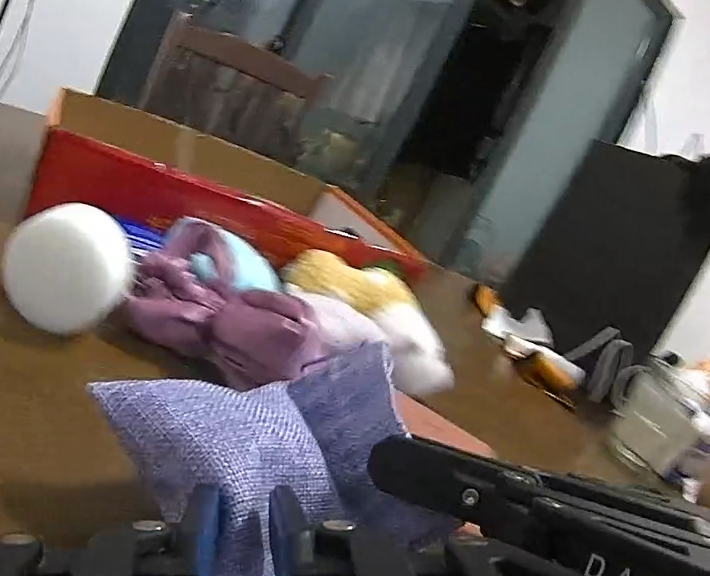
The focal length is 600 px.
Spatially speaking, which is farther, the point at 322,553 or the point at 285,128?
the point at 285,128

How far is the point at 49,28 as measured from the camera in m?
1.663

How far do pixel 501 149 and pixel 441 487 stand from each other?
270.2 cm

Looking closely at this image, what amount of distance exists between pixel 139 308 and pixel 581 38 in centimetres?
285.5

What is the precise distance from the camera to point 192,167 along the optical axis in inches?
24.27

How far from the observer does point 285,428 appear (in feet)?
0.514

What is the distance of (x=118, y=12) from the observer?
68.75 inches

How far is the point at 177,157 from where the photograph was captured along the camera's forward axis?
0.605m

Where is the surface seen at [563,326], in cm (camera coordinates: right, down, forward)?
(29.4, 4.8, 80.7)

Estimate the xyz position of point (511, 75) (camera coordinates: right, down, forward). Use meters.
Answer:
(0.766, -1.007, 2.664)

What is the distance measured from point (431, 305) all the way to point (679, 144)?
9.759 feet

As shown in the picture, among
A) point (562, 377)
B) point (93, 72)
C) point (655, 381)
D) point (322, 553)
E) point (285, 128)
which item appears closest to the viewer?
point (322, 553)

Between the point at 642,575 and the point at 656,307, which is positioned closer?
the point at 642,575

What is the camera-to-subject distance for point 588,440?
1.899 ft

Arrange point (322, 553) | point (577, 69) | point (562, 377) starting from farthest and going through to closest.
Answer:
point (577, 69) > point (562, 377) > point (322, 553)

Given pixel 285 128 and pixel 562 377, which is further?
pixel 285 128

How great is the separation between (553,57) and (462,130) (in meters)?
0.574

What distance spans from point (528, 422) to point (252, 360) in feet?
1.065

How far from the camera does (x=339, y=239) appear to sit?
0.464 metres

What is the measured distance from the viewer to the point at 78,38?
5.661ft

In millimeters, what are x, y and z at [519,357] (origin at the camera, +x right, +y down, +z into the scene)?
(194, 77, 685)

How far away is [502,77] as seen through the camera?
2.666 meters

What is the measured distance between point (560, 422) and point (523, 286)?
0.373 metres
